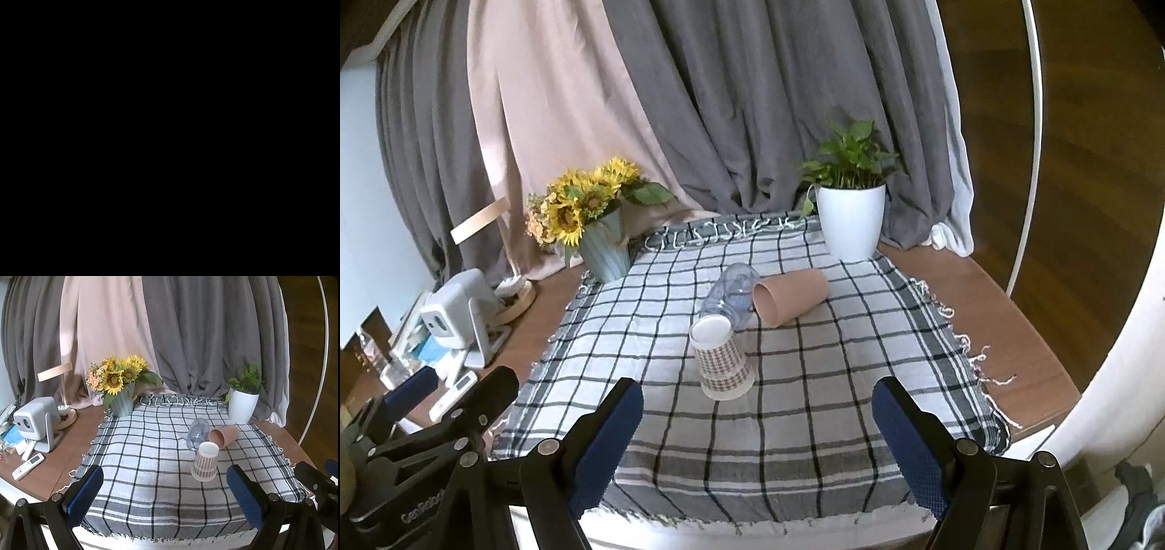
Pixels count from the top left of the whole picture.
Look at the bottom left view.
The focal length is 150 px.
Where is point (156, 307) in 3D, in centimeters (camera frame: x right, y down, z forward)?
(-5.6, -50.9, 57.9)

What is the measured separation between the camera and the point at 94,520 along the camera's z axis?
255 millimetres

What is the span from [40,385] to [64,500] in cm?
96.9

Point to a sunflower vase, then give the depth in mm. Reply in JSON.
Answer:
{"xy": [121, 402], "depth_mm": 637}

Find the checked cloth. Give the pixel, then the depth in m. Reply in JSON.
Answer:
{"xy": [147, 467], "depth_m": 0.410}

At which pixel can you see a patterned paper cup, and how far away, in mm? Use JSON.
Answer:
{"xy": [204, 462], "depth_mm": 346}

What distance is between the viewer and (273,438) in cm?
54.3

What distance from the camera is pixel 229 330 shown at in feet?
2.038

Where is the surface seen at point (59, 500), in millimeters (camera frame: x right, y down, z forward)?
(-61, 48, 55)

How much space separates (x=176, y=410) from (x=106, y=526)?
1.959 feet

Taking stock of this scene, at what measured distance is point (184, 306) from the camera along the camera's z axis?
1.798 ft

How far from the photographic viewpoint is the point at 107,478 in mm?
364

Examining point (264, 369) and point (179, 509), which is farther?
point (264, 369)

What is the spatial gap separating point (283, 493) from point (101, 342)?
0.942 m

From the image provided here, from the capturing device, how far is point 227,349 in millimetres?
681

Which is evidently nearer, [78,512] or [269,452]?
[78,512]

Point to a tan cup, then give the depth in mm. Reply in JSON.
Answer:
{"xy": [224, 436], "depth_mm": 453}

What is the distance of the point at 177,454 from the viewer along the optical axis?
466 mm

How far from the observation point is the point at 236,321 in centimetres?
57.0

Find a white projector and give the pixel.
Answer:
(34, 424)

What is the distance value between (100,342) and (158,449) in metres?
0.568

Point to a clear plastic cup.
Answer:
(198, 432)

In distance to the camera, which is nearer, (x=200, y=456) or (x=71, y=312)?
(x=200, y=456)
